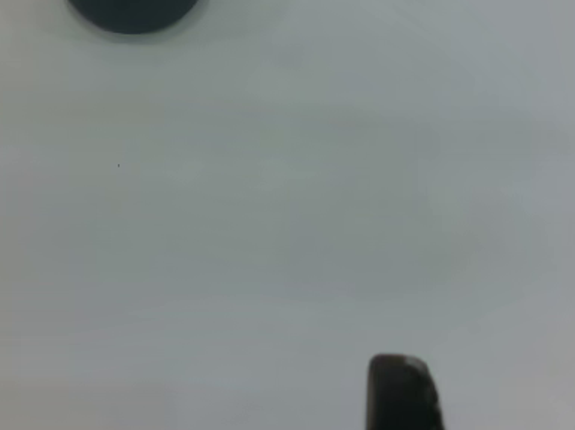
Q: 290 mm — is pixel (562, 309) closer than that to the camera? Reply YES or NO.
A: NO.
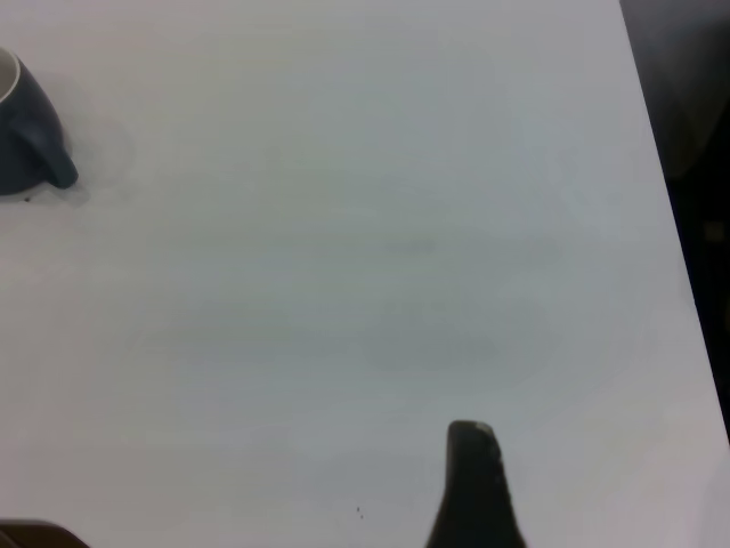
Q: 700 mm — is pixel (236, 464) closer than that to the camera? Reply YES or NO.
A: YES.
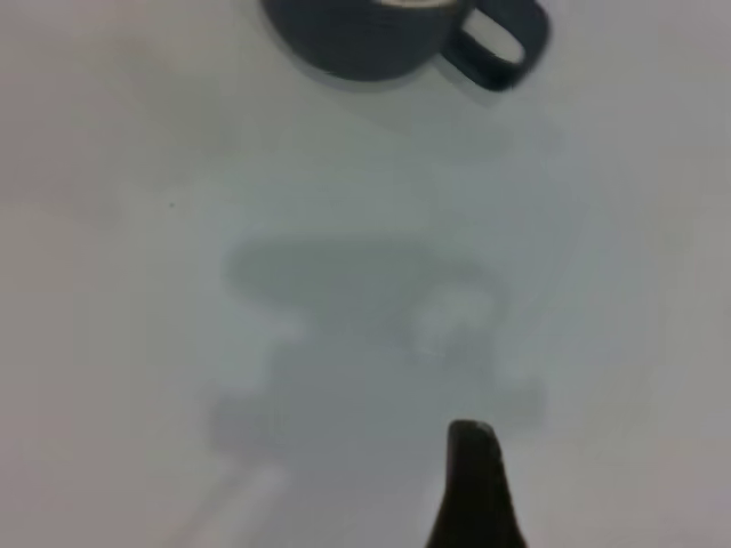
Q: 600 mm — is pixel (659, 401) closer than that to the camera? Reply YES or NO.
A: YES.
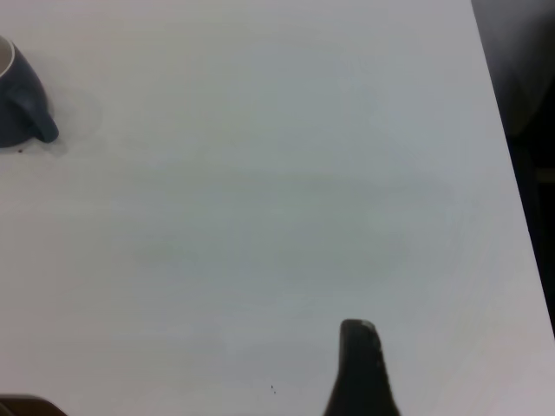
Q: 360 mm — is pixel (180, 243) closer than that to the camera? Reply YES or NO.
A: NO.
